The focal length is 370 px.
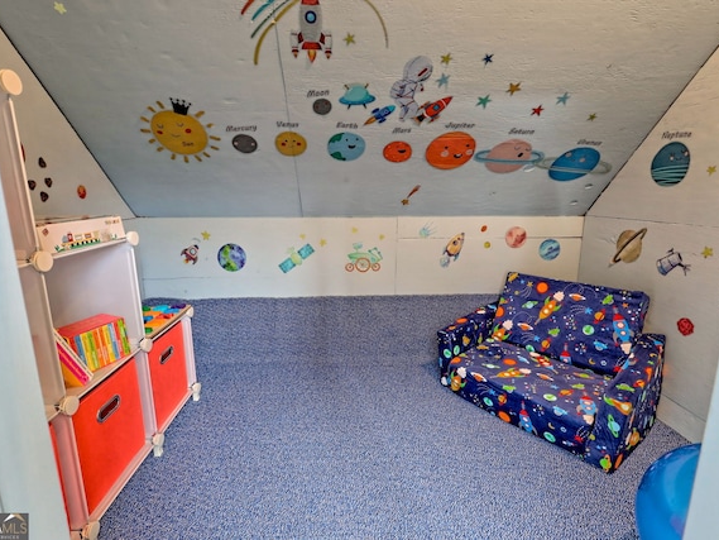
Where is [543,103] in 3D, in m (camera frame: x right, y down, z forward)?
(0.90, -0.81, 1.80)

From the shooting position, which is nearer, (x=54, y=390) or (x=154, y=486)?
(x=54, y=390)

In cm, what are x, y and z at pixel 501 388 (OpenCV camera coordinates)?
(75, 63, 195)

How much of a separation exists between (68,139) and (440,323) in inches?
97.3

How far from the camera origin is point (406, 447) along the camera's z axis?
180 centimetres

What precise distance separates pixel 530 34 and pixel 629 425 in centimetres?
172

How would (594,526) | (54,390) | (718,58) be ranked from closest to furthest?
(54,390)
(594,526)
(718,58)

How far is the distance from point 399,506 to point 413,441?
41 cm

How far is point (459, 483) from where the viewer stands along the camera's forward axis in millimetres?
1578

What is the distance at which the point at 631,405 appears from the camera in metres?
1.59

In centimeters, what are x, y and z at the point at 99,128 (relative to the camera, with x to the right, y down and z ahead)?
(-132, -72, 183)

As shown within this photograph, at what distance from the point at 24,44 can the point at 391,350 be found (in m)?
2.49

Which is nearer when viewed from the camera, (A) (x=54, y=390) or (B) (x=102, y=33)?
(A) (x=54, y=390)

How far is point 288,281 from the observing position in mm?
2650

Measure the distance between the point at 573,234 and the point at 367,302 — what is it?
5.12 feet

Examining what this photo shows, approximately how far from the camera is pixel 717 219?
1.73 metres

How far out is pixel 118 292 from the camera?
162 centimetres

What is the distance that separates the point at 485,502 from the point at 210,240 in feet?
7.20

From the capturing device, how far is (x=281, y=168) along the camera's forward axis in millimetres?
2145

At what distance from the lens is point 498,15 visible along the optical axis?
4.68 feet

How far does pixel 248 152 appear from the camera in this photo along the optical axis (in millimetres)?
2021

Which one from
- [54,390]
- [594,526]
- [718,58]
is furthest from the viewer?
[718,58]
